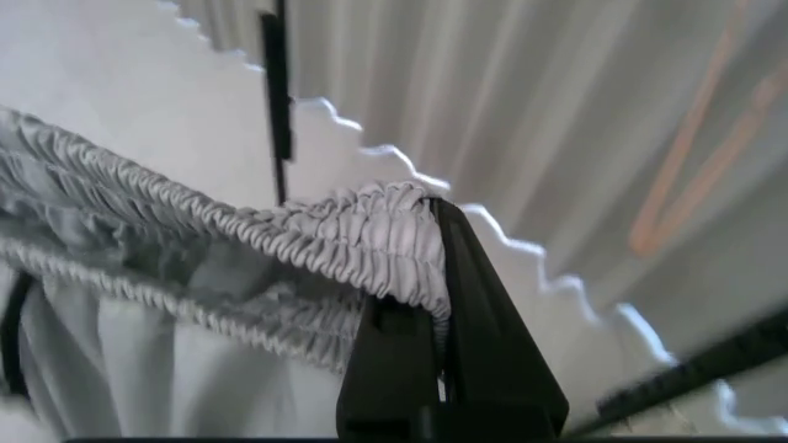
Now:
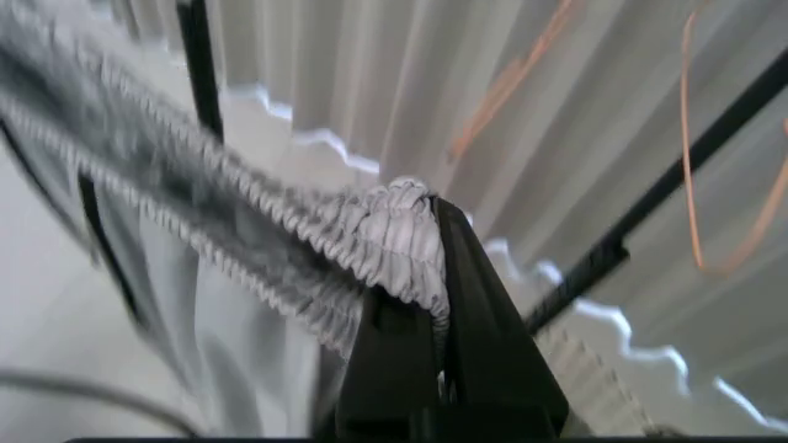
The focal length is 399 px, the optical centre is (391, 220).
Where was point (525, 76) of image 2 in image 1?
[625, 96]
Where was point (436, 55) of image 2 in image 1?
[522, 71]
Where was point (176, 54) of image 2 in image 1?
[253, 64]
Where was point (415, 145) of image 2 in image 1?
[489, 165]
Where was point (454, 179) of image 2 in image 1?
[531, 203]
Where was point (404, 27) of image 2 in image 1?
[488, 40]
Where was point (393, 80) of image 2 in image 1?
[470, 96]
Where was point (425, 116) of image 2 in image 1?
[503, 135]
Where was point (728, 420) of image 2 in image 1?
out of view
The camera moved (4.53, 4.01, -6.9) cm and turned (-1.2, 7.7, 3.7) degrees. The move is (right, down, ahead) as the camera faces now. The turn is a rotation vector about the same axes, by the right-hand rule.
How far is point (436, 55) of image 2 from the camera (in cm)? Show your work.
In image 1: (522, 71)
Lens distortion: small
Corrected for the turn = (522, 71) rotated by (1.2, -7.7, -3.7) degrees = (456, 60)
Disparity in x = 456 - 436 = 20 px
Pixels from centre = 456 - 391 = 65 px
Depth = (focal length · move right - pixels from centre · move ahead) / disparity = (399 · 4.53 - 65 · (-6.9)) / 20 = (1807.47 - (-448.5)) / 20 = 2255.97 / 20 = 112.8 cm
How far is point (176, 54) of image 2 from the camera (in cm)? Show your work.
In image 1: (253, 64)
Lens distortion: small
Corrected for the turn = (253, 64) rotated by (1.2, -7.7, -3.7) degrees = (177, 56)
Disparity in y = 56 - 54 = 2 px, too small to triangulate
Estimated depth ≈ 172.5 cm
